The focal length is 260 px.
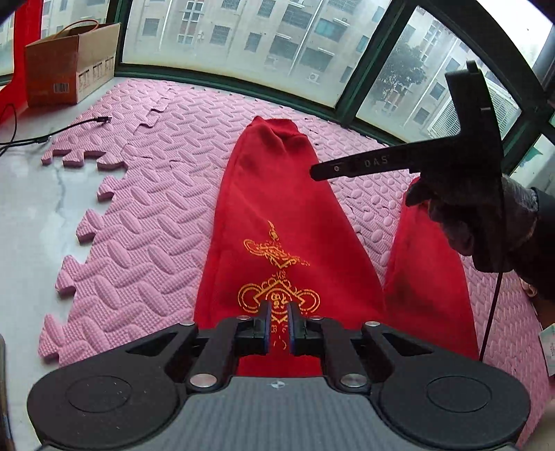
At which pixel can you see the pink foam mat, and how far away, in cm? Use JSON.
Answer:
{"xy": [146, 208], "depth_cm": 22.6}

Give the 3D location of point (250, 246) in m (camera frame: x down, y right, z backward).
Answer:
(0.001, -0.023, -0.211)

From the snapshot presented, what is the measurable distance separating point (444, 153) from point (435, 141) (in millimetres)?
12

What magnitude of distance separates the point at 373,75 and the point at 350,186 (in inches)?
13.35

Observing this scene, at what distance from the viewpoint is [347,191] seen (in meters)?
0.368

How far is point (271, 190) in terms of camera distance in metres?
0.281

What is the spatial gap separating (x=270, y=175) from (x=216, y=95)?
0.284m

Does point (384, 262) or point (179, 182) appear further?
point (384, 262)

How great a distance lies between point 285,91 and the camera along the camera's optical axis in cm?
55.3

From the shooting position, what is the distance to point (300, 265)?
0.693 feet

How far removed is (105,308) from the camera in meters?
0.156

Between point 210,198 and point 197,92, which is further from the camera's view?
point 197,92

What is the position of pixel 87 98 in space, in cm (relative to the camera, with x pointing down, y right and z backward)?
(-28.4, -37.1, -33.5)

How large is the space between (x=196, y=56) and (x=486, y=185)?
615 mm

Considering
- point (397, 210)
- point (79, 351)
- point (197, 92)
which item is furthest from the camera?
point (197, 92)

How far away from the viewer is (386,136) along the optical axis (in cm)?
62.9

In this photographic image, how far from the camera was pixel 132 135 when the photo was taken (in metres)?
0.288

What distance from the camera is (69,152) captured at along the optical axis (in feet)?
0.782
